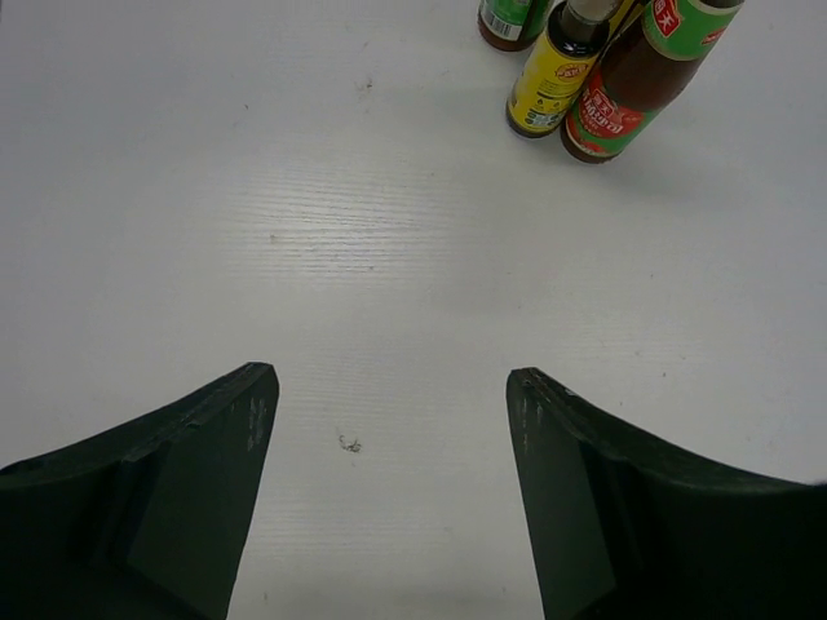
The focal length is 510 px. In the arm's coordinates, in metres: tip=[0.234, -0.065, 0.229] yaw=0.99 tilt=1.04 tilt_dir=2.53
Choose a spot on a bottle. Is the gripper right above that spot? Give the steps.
Bottle: pixel (659, 52)
Going straight down, the gripper lands at: (381, 389)
Gap right in the image ≈ 0.143 m
Gap up in the image ≈ 0.175 m
Image right, in the arm's axes = (cos(yaw), sin(yaw)) = (cos(0.99), sin(0.99)) = (0.549, 0.836)
Image up, in the arm's axes = (-sin(yaw), cos(yaw)) = (-0.836, 0.549)
Move = gap right × image right + gap up × image up = 0.143 × (0.549, 0.836) + 0.175 × (-0.836, 0.549) = (-0.068, 0.216) m
Target = tip + move = (0.234, -0.065) + (-0.068, 0.216) = (0.166, 0.151) m
Distance to move = √((-0.068)² + 0.216²) = 0.226 m
Lined up (within 0.02 m)? 0.226 ≥ 0.02, so no
